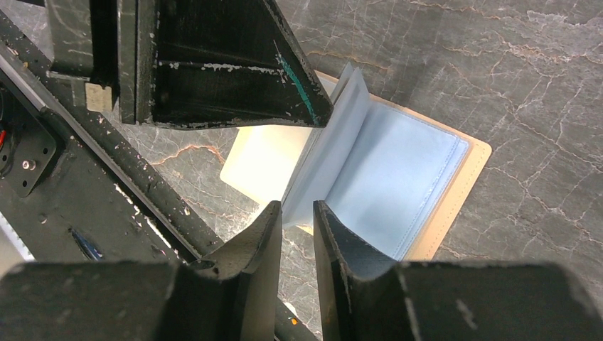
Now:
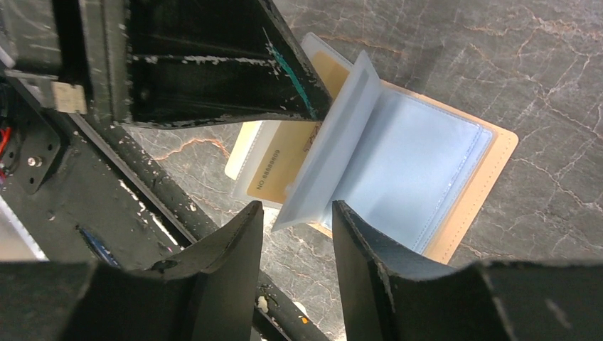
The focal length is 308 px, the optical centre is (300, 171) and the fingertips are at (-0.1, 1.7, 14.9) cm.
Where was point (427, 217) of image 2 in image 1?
[410, 220]
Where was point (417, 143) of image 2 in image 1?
[402, 152]
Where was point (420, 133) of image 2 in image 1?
[404, 142]
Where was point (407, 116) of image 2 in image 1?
[392, 126]
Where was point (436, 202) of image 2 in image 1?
[419, 206]
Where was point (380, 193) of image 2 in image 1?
[369, 197]
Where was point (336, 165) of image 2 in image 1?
[329, 170]
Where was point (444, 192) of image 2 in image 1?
[425, 196]
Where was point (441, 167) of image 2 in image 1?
[423, 173]
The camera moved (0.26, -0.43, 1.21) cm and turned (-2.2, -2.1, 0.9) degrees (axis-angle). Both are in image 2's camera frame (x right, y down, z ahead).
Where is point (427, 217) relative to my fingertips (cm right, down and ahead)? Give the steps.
In image 1: (410, 220)
Lens distortion: small
Without the rotation = (410, 220) rotated by (2.2, 2.1, -0.9) degrees = (423, 207)
Shift in y = 207 - 217 = -10 px
Pixels from centre = 207 - 171 = 36 px
Depth = (focal length * move down - pixels from centre * move ahead) / shift = (308 * (-0.43) - 36 * 1.21) / (-10) = (-132.44 - 43.56) / (-10) = -176 / (-10) = 17.6 cm
Right of the camera = (x - centre x) * depth / focal length = (427 - 300) * 17.6 / 308 = 7.3 cm
Down from the camera = (y - centre y) * depth / focal length = (217 - 171) * 17.6 / 308 = 2.6 cm
Offset = (right, down, depth) - fingertips = (7.3, 2.6, 17.6) - (-0.1, 1.7, 14.9) = (7.4, 0.9, 2.7) cm
If I closed now, would that point be between the fingertips? no
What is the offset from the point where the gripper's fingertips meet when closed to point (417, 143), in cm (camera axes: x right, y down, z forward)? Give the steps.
In image 1: (402, 152)
Lens distortion: small
Without the rotation = (402, 152) rotated by (2.2, 2.1, -0.9) degrees = (415, 138)
Shift in y = 138 - 143 = -5 px, too small to triangulate
Estimated depth: about 17.8 cm
Right of the camera = (x - centre x) * depth / focal length = (417 - 300) * 17.8 / 308 = 6.8 cm
Down from the camera = (y - centre y) * depth / focal length = (143 - 171) * 17.8 / 308 = -1.6 cm
Offset = (right, down, depth) - fingertips = (6.8, -1.6, 17.8) - (-0.1, 1.7, 14.9) = (6.9, -3.3, 2.9) cm
If I closed now, would that point be between the fingertips? no
